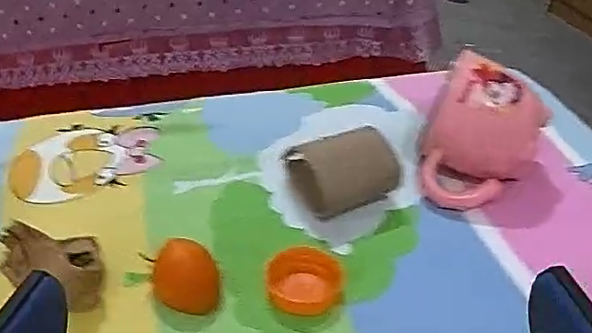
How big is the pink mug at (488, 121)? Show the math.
Physical span: about 9.5 cm
Endpoints: (451, 209), (509, 72)
Span in pixels = sqrt((509 - 451)^2 + (209 - 72)^2) = 149 px
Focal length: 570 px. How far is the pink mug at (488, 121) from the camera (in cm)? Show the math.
Depth = focal length * physical span / span in pixels = 570 * 9.5 / 149 = 36.3 cm
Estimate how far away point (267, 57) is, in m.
1.105
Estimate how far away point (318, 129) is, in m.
0.406
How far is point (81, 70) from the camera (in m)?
1.037
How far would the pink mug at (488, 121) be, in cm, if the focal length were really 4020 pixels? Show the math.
Depth = focal length * physical span / span in pixels = 4020 * 9.5 / 149 = 256.3 cm
